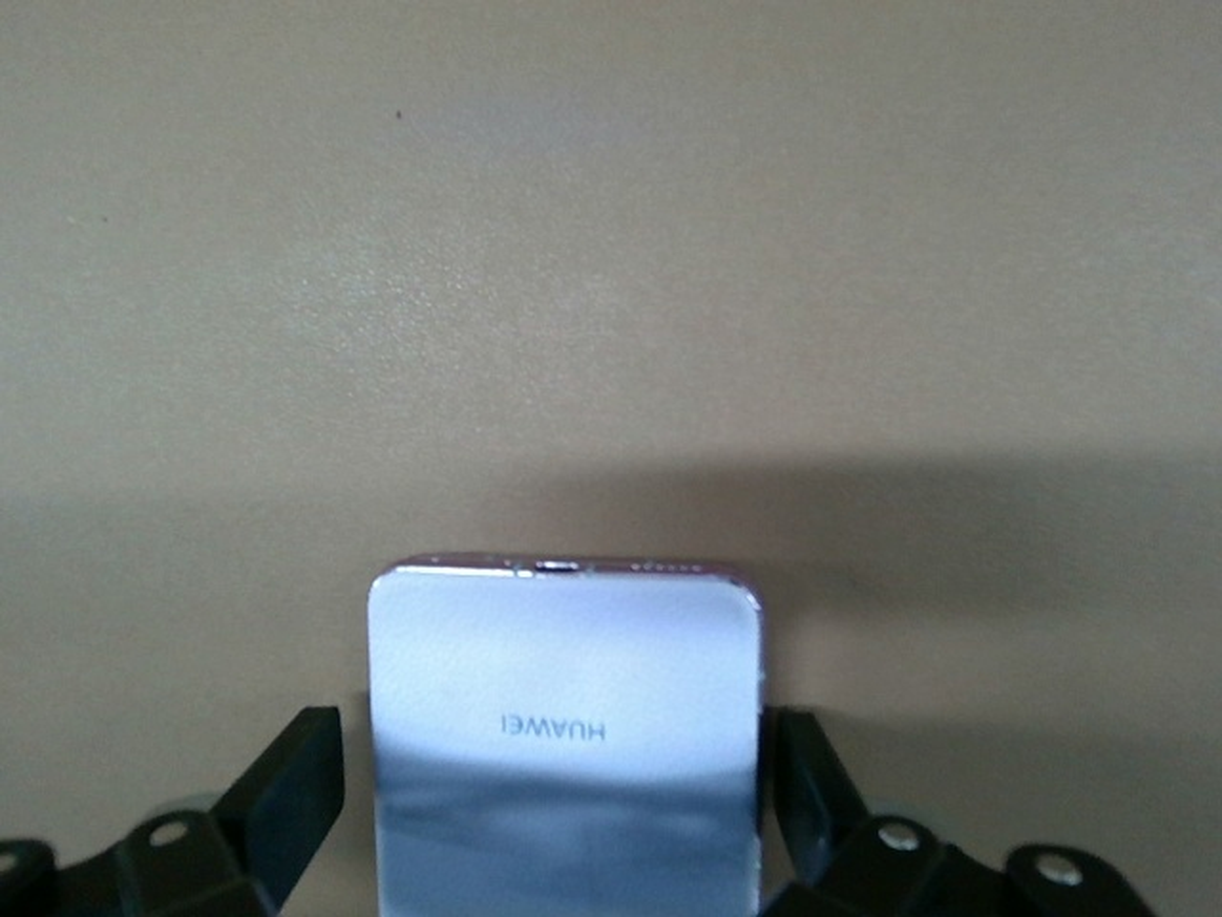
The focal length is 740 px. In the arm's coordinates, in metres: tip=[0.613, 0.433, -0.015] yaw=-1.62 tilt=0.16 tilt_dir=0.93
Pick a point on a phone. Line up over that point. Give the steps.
Phone: at (566, 705)
Spot straight below the gripper: (567, 730)
Offset right in the picture: about 0.005 m
Offset up in the picture: about 0.014 m
Picture right, in the arm's axes = (cos(yaw), sin(yaw)) = (cos(-1.62), sin(-1.62)) = (-0.049, -0.999)
Picture up, in the arm's axes = (-sin(yaw), cos(yaw)) = (0.999, -0.049)
Move = offset right * picture right + offset up * picture up = 0.005 * (-0.049, -0.999) + 0.014 * (0.999, -0.049) = (0.014, -0.006) m
Goal = tip + move = (0.613, 0.433) + (0.014, -0.006) = (0.627, 0.427) m
Distance to move = sqrt(0.014^2 + (-0.006)^2) = 0.015 m
Already lined up (within 0.02 m)? 0.015 < 0.02, so yes
